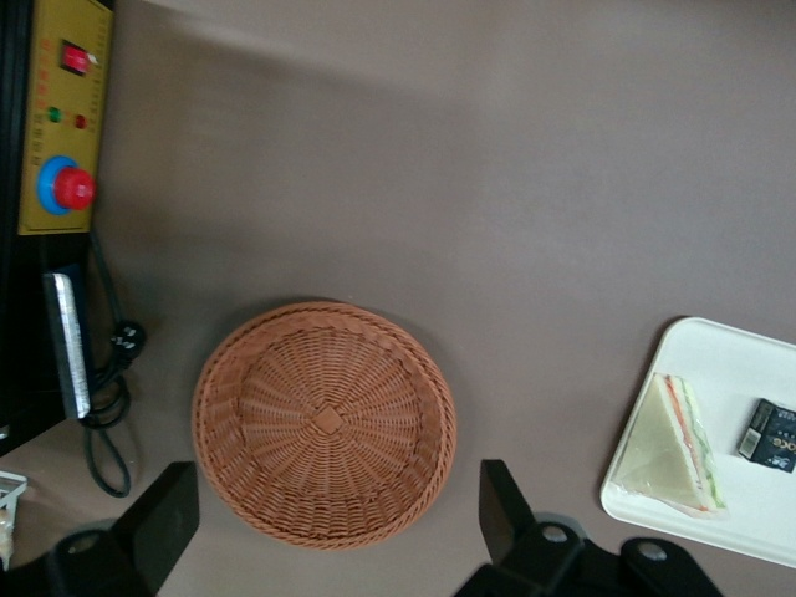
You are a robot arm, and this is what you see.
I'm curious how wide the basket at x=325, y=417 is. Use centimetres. 28.6 centimetres.
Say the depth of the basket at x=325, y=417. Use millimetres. 571 millimetres.
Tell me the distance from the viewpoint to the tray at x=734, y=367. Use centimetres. 55.9 centimetres.
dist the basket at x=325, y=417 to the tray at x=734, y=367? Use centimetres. 48.3 centimetres.
